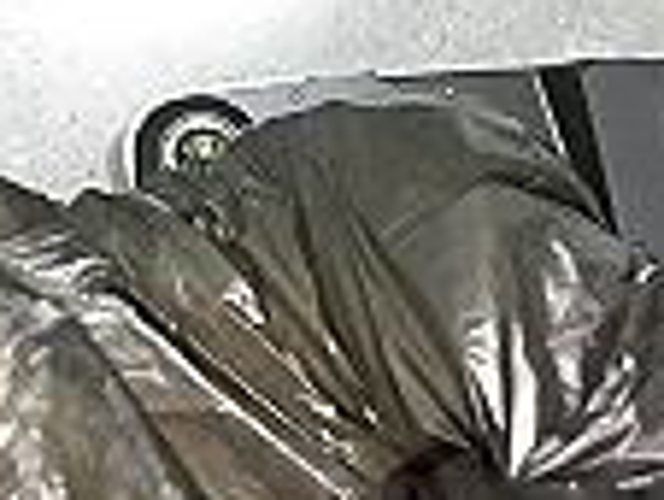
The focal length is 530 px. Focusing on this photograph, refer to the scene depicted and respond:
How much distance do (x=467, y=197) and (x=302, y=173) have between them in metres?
0.05

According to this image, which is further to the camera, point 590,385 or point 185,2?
point 185,2

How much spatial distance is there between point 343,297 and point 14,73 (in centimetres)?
67.5

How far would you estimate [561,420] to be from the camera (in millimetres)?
115

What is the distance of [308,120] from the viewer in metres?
0.17

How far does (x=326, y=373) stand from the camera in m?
0.13

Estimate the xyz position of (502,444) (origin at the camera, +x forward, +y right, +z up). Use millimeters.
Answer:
(111, 36, -41)

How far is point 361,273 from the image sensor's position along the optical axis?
132mm

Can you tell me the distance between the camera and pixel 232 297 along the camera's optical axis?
5.56 inches

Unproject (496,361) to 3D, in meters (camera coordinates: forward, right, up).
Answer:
(0.117, 0.037, -0.025)

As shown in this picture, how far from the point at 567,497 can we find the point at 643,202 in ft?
1.61

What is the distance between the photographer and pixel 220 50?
707 mm

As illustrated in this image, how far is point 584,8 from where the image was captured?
0.87 m

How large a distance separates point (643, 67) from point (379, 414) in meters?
0.56

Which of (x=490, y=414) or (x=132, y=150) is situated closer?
(x=490, y=414)

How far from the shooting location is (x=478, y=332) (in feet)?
0.39

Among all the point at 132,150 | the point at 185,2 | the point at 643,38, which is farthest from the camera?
the point at 643,38

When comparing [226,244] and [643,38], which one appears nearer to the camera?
[226,244]

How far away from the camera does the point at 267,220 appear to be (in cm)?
15.6

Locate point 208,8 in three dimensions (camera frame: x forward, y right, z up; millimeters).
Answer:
(703, -162, 317)

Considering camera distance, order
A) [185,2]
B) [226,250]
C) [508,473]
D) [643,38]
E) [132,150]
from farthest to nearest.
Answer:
1. [643,38]
2. [185,2]
3. [132,150]
4. [226,250]
5. [508,473]

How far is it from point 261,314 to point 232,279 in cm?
1.4

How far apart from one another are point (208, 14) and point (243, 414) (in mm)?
687
